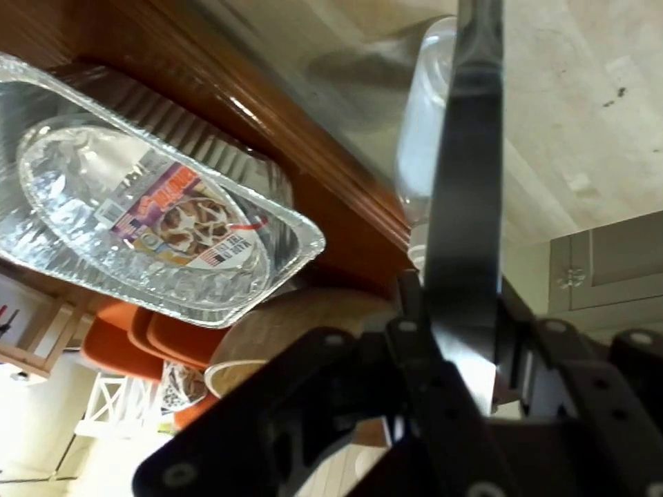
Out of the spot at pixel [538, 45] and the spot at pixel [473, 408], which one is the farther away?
the spot at pixel [538, 45]

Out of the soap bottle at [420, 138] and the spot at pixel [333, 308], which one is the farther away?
the spot at pixel [333, 308]

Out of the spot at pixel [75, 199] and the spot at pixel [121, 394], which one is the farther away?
the spot at pixel [121, 394]

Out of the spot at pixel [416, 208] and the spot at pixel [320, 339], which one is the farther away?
the spot at pixel [416, 208]

